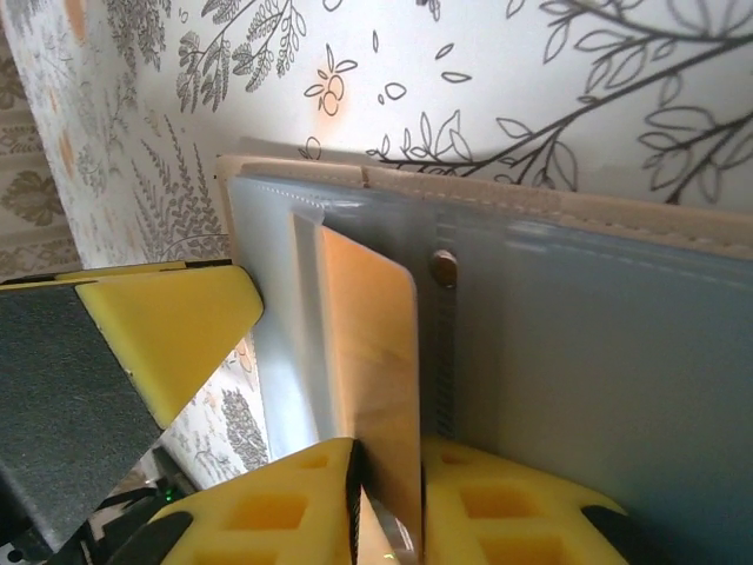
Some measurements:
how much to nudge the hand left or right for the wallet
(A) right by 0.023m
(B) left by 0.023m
A

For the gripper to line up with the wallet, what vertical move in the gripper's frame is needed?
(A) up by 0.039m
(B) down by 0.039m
A

